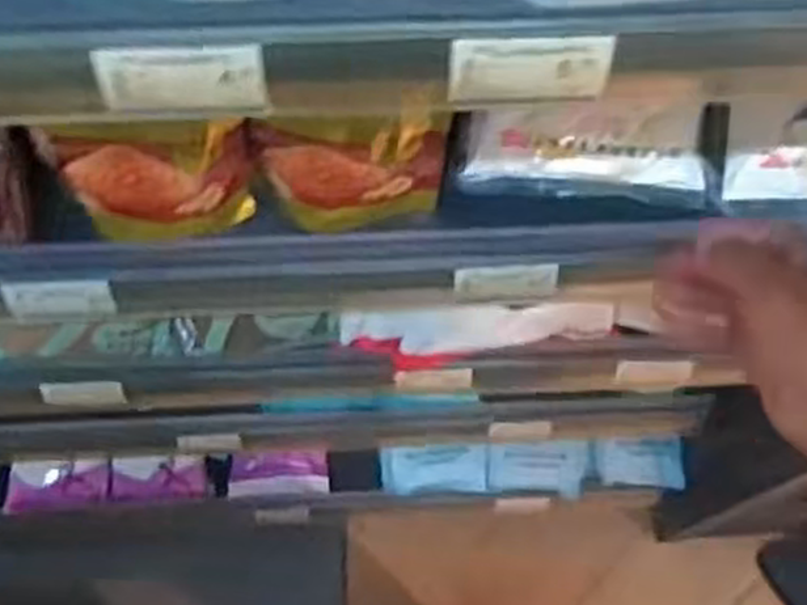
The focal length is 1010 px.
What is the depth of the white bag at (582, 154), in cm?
63.9
